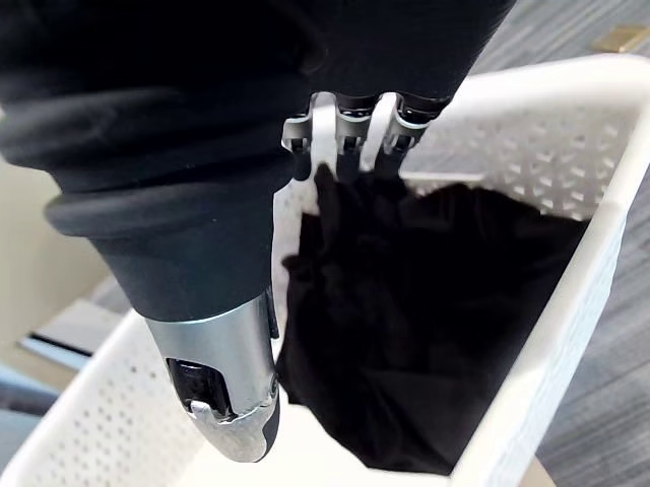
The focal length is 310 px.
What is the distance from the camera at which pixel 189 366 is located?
0.08 meters

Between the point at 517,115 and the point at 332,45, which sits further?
the point at 517,115

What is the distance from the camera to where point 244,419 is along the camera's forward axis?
96 mm

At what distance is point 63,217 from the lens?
5.7 cm

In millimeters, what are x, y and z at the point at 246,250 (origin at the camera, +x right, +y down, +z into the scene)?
(-15, -1, 68)

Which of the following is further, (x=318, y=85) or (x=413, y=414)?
(x=413, y=414)

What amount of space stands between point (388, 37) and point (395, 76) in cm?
1.6

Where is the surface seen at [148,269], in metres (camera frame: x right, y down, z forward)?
(-0.035, 0.003, 0.065)

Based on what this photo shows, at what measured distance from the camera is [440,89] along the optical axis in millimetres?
88

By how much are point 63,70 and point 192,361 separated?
0.217 feet

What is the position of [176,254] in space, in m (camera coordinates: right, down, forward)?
(-0.028, 0.000, 0.062)

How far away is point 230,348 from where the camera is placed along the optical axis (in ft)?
0.26

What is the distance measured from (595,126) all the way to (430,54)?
17.6cm

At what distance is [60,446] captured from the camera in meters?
0.21

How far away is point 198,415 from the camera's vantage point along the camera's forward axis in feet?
0.31

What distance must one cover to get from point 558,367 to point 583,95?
0.516 feet

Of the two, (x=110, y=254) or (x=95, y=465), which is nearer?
(x=110, y=254)

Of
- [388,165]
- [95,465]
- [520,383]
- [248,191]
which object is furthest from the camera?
[95,465]

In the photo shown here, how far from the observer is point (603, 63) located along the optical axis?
6.55 inches

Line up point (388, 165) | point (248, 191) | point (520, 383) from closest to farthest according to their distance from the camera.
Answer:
point (248, 191), point (520, 383), point (388, 165)

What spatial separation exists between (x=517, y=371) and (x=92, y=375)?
263 mm

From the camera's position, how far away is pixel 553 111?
18.7 cm

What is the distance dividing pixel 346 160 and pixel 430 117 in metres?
0.05
